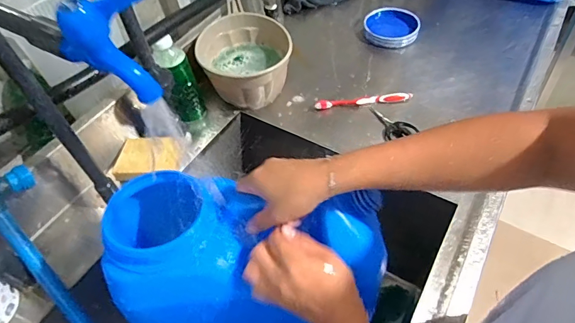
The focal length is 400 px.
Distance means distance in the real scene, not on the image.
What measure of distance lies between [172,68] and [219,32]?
167mm

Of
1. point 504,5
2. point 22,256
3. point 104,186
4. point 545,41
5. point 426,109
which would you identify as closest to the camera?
point 22,256

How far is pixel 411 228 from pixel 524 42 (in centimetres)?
46.2

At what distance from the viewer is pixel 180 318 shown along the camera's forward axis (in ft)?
1.566

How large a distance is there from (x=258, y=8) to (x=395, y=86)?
0.339m

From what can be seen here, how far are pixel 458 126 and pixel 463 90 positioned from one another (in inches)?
15.94

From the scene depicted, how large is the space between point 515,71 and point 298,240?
61.4cm

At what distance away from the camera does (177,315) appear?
1.549 ft

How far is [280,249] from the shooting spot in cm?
41.2

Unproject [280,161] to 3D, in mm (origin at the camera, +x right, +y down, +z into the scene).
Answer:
(-7, 0, 446)

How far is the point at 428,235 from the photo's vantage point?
84.0 centimetres

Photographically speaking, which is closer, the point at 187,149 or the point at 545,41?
the point at 187,149

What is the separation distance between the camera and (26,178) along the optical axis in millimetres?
560

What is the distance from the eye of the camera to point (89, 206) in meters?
0.673

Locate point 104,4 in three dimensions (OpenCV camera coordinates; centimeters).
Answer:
(-13.0, -11.2, 29.0)

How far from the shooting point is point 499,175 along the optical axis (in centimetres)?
37.0

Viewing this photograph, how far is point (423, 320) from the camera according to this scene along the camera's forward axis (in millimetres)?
528

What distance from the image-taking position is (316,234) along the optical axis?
1.478ft

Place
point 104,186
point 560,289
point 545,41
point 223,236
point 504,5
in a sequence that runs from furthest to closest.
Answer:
point 504,5 > point 545,41 > point 104,186 > point 223,236 > point 560,289

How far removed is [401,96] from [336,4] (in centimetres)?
36.3

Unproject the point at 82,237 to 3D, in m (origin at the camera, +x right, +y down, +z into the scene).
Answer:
(-0.305, 0.113, 0.624)

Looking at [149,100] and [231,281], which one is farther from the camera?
[231,281]

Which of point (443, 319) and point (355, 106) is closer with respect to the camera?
point (443, 319)
